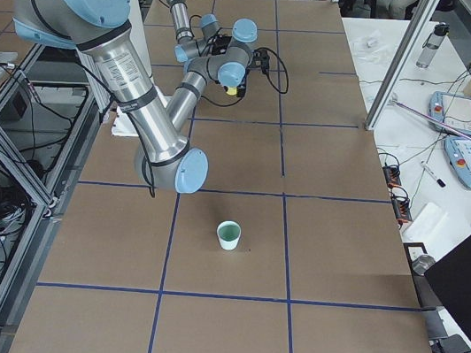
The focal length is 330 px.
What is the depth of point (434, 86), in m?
1.79
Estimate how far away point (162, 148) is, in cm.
78.3
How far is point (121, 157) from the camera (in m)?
1.35
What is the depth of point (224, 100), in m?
1.56
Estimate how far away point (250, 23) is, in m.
0.98
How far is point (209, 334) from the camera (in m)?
0.95
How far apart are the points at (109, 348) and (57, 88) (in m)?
2.55
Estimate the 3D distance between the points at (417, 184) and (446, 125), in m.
0.41
